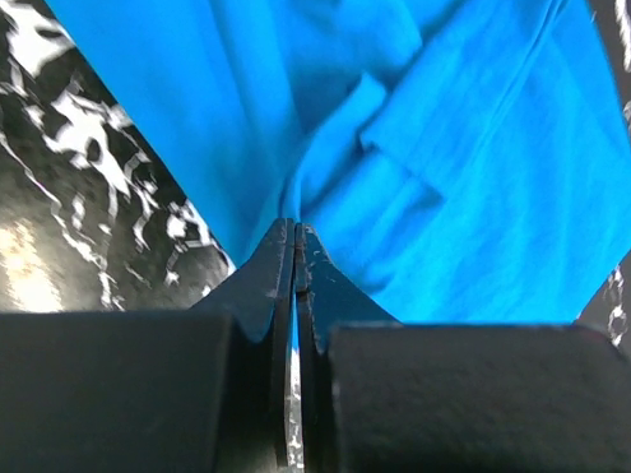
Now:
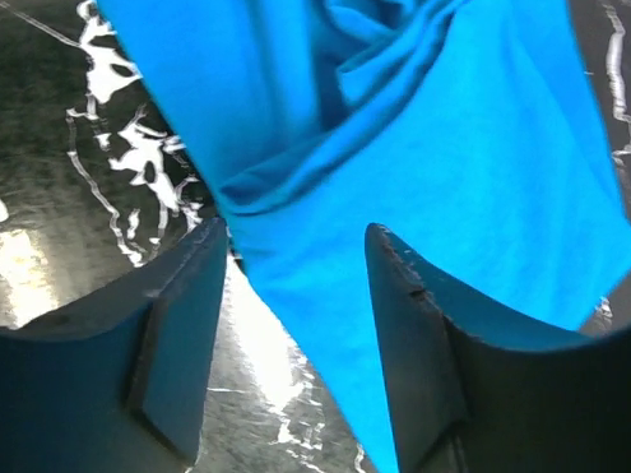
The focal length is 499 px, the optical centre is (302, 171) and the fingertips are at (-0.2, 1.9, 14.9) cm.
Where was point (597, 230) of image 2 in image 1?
[610, 192]
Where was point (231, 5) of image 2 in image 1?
out of view
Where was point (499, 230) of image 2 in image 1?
[505, 201]
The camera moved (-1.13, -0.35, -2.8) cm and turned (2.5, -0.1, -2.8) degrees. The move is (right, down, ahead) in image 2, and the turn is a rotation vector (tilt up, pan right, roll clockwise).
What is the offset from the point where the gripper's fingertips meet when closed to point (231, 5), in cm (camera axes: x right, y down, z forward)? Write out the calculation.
Match in image 1: out of view, so can't triangulate
Depth: about 19.5 cm
Right of the camera = (x - centre x) * depth / focal length = (231 - 302) * 19.5 / 499 = -2.8 cm
Down from the camera = (y - centre y) * depth / focal length = (5 - 171) * 19.5 / 499 = -6.5 cm
From the fingertips = (right, down, depth) - fingertips = (-2.8, -6.5, 19.5) - (-0.2, 1.9, 14.9) = (-2.6, -8.4, 4.6) cm
If I closed now, would that point be between the fingertips? no
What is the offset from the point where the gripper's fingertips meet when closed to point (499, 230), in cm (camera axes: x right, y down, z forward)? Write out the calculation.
Match in image 1: (505, 201)
Lens distortion: small
Without the rotation = (505, 201) rotated by (-2.5, 0.1, 2.8) degrees = (505, 233)
Disparity in x = 505 - 499 = 6 px, too small to triangulate
Depth: about 23.1 cm
Right of the camera = (x - centre x) * depth / focal length = (499 - 302) * 23.1 / 499 = 9.1 cm
Down from the camera = (y - centre y) * depth / focal length = (230 - 171) * 23.1 / 499 = 2.7 cm
From the fingertips = (right, down, depth) - fingertips = (9.1, 2.7, 23.1) - (-0.2, 1.9, 14.9) = (9.3, 0.8, 8.2) cm
If I closed now, would that point be between the fingertips? no
